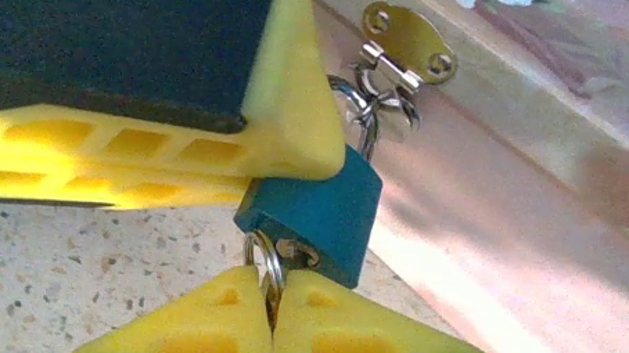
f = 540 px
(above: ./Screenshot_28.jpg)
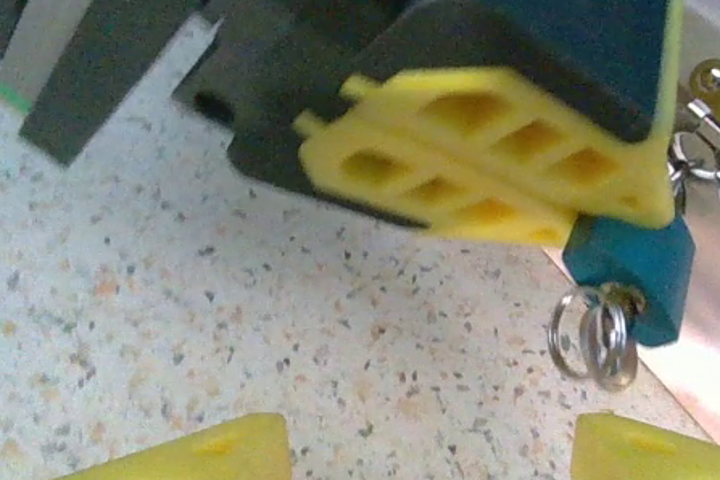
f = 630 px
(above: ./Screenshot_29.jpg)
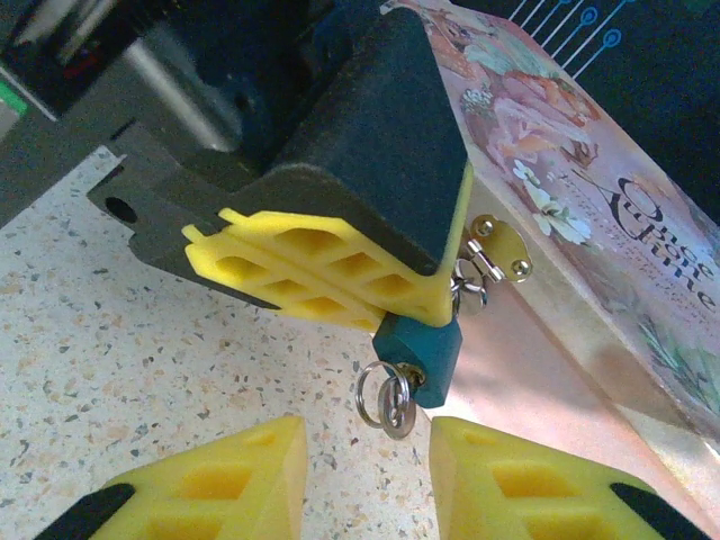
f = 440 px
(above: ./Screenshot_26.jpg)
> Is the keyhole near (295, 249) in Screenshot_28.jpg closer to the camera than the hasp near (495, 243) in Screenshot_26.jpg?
Yes.
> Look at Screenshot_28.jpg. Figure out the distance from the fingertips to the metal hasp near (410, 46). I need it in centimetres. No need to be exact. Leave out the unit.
6
